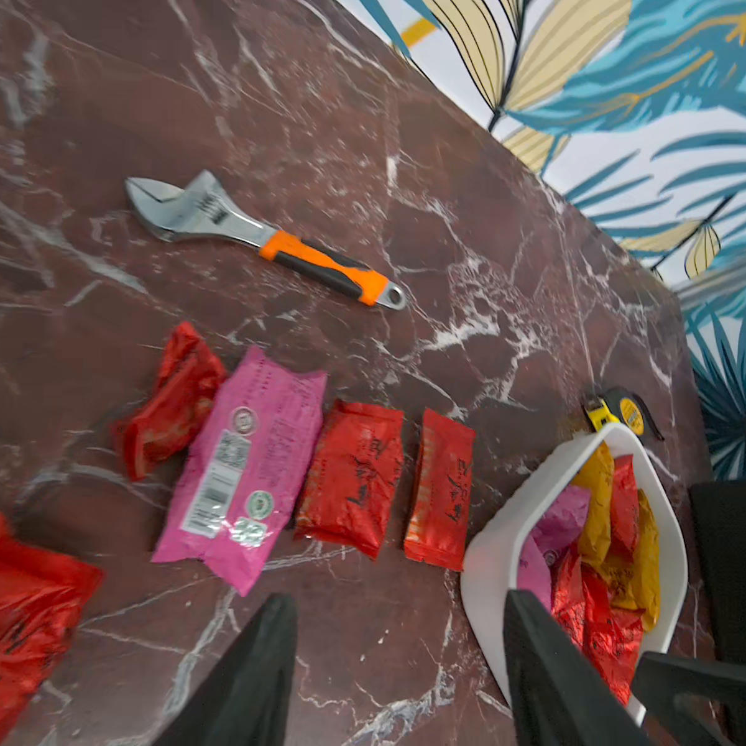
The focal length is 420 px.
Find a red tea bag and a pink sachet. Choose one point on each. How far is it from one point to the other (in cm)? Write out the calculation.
Red tea bag: pixel (357, 464), depth: about 26.4 cm
Pink sachet: pixel (236, 490), depth: about 21.9 cm
Difference in the image plane: about 5.9 cm
Depth difference = 26.4 - 21.9 = 4.5 cm
Total distance = sqrt(difference in the image plane^2 + depth difference^2) = sqrt(5.9^2 + 4.5^2) = 7.4 cm
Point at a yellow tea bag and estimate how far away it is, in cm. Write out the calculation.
Position in the image: (593, 477)
Edges: (589, 565), (594, 452)
Size in the image = sqrt((594 - 589)^2 + (565 - 452)^2) = 113 px
Actual size: about 9.3 cm
Depth = focal length * actual size / size in the image = 420 * 9.3 / 113 = 34.6 cm
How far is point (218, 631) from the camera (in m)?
0.223
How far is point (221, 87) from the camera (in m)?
0.319
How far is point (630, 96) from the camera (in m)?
0.525
